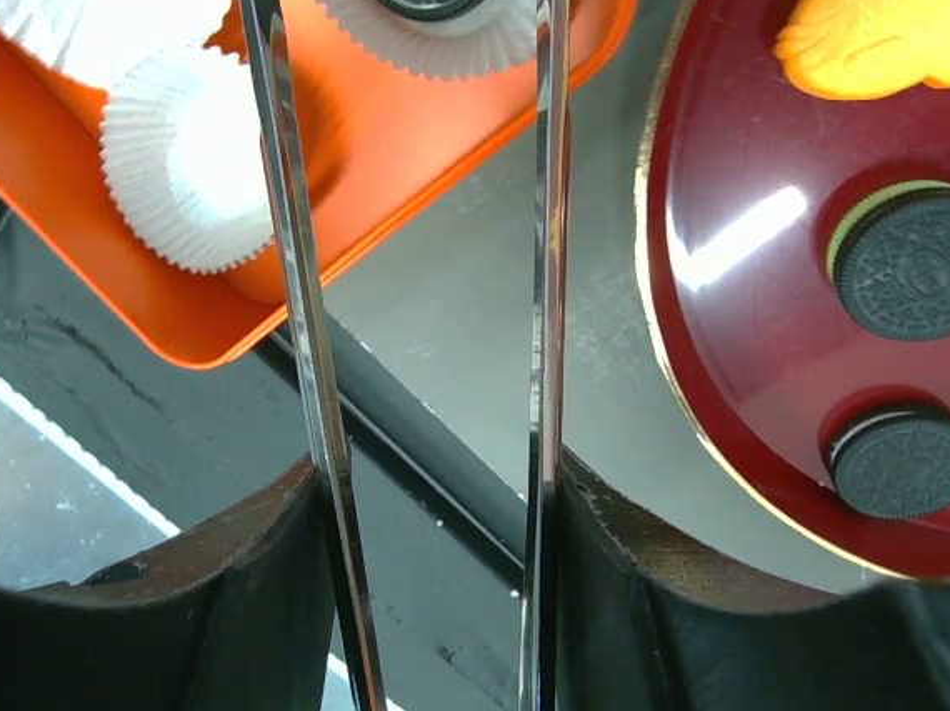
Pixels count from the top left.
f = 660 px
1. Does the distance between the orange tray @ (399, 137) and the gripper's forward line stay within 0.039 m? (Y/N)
Y.
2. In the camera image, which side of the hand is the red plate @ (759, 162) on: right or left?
Right.
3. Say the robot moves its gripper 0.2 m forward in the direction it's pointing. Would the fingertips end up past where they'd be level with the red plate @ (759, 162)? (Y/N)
Y.
